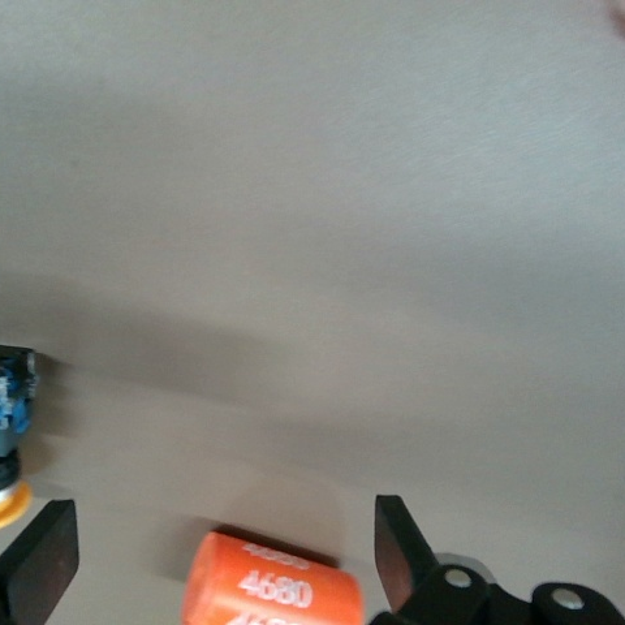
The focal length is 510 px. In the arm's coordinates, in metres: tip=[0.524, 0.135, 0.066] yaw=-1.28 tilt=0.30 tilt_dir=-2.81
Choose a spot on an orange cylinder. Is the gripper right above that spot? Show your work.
Orange cylinder: at (244, 582)
Going straight down, the gripper lands at: (235, 390)
Gap right in the image ~ 0.002 m
Gap up in the image ~ -0.085 m
Image right, in the arm's axes = (cos(yaw), sin(yaw)) = (cos(-1.28), sin(-1.28)) = (0.287, -0.958)
Image up, in the arm's axes = (-sin(yaw), cos(yaw)) = (0.958, 0.287)
Move = gap right * image right + gap up * image up = 0.002 * (0.287, -0.958) + (-0.085) * (0.958, 0.287) = (-0.081, -0.026) m
Target = tip + move = (0.524, 0.135) + (-0.081, -0.026) = (0.443, 0.109) m
Distance to move = sqrt((-0.081)**2 + (-0.026)**2) = 0.085 m
Lined up (within 0.02 m)? 0.085 >= 0.02, so no
